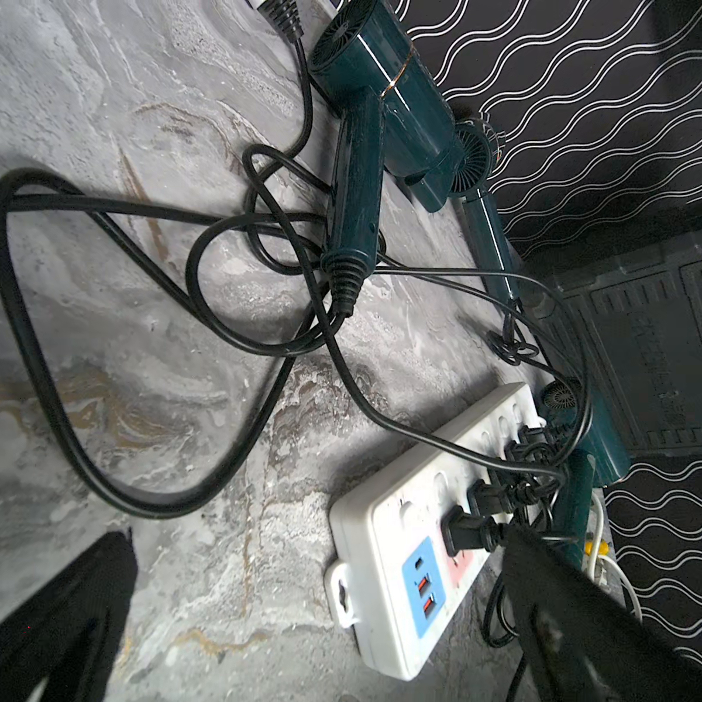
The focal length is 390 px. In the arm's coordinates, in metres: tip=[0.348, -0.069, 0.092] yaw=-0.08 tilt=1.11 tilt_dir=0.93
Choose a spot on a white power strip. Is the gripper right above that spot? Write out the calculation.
White power strip: at (398, 588)
Going straight down, the gripper lands at: (160, 537)
Error right in the image ≈ 0.111 m
Error up in the image ≈ -0.025 m
Image right, in the arm's axes = (cos(yaw), sin(yaw)) = (cos(-0.08), sin(-0.08)) = (0.997, -0.080)
Image up, in the arm's axes = (-sin(yaw), cos(yaw)) = (0.080, 0.997)
Move = error right × image right + error up × image up = 0.111 × (0.997, -0.080) + (-0.025) × (0.080, 0.997) = (0.109, -0.034) m
New position = tip + move = (0.348, -0.069) + (0.109, -0.034) = (0.457, -0.103) m
Distance to move = √(0.109² + (-0.034)²) = 0.114 m
Lined up (within 0.02 m)? 0.114 ≥ 0.02, so no
